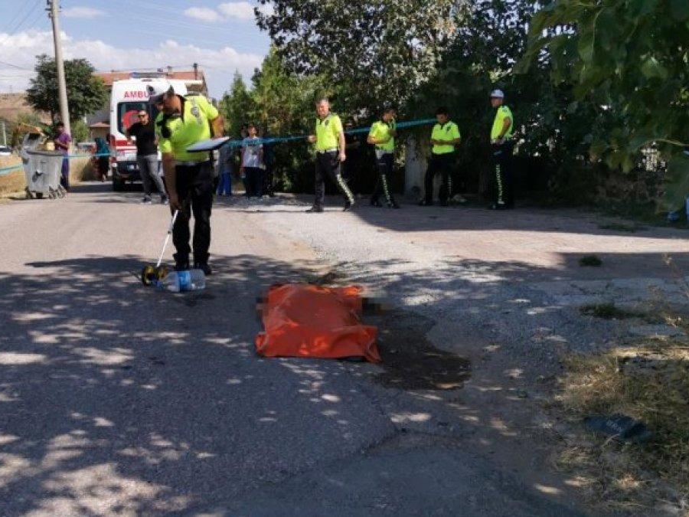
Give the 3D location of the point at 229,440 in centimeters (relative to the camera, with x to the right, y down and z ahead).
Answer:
(-58, 91, 382)

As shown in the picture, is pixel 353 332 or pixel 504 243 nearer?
pixel 353 332

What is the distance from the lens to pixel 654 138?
10.1 ft

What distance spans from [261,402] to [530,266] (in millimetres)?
4124

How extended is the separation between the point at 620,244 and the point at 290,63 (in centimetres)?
998

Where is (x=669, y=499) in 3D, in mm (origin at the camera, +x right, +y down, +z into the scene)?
(1351, 1001, 3263)

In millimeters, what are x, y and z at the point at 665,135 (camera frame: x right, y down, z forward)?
(1287, -492, 3147)

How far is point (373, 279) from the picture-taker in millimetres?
7606

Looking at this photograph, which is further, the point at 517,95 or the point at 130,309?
the point at 517,95

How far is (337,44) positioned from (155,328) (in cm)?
1142

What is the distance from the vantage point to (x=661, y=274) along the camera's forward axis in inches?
281

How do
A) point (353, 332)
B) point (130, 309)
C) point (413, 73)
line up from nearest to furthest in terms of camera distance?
point (353, 332), point (130, 309), point (413, 73)

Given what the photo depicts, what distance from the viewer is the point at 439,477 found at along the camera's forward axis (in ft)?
11.5

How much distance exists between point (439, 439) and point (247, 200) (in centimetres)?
1328

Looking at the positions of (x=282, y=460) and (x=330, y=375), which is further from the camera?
(x=330, y=375)

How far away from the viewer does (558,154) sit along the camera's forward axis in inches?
537

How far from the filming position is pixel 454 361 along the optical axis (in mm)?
5271

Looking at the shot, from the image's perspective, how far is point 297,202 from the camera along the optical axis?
1602 cm

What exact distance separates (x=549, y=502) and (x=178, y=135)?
5.13 meters

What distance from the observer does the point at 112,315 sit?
618cm

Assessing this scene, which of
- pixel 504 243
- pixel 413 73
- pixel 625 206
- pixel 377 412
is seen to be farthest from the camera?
pixel 413 73

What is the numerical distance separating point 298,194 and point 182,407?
14649 mm

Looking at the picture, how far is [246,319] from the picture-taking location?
244 inches
